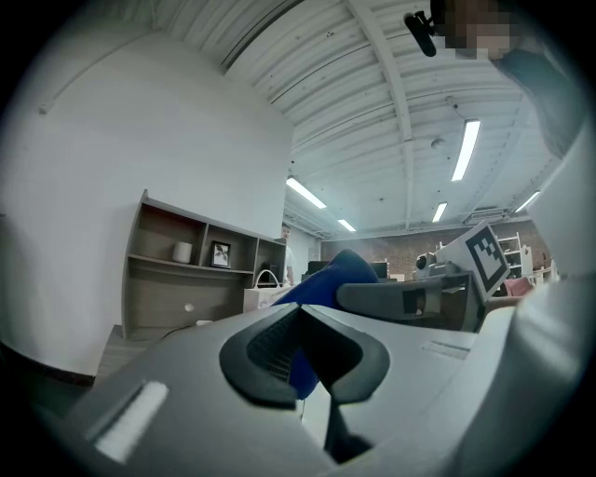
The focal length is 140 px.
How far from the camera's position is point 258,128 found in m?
1.136

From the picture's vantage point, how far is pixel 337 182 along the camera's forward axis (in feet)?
9.337

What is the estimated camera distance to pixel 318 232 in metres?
5.513

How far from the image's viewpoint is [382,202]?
333.1 centimetres

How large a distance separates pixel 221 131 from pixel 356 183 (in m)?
2.721

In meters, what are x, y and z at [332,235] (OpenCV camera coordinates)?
(1.508, -0.093, 5.872)

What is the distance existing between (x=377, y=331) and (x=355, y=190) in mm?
3448

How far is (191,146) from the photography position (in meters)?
0.670

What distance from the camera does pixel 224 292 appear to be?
0.763 meters

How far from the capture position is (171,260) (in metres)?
0.554

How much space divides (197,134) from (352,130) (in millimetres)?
1905

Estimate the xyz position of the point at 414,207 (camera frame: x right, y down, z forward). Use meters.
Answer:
(3.280, -0.844, 3.216)

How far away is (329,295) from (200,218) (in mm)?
684

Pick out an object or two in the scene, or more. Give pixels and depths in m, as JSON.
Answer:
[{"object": "blue cloth", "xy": [329, 273], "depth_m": 0.144}]

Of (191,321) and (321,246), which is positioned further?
(321,246)

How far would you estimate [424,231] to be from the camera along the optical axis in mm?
4120

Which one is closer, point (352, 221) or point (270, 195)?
point (270, 195)

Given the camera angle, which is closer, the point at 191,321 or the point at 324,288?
the point at 324,288
